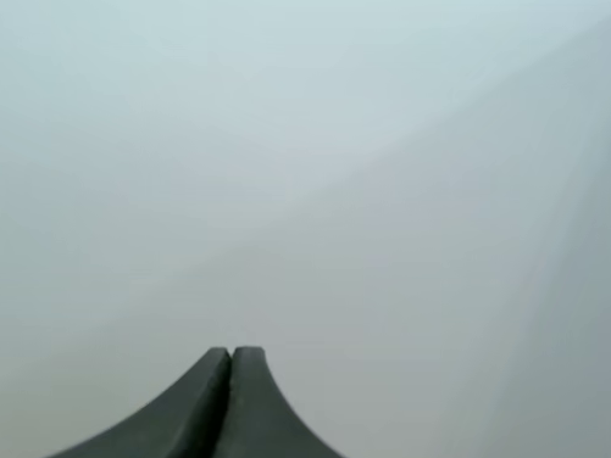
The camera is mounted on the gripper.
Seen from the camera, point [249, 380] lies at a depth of 4 in.
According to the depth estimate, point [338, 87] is 20 in from the camera.
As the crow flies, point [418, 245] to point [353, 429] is 8 in.
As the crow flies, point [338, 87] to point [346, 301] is 9 in.
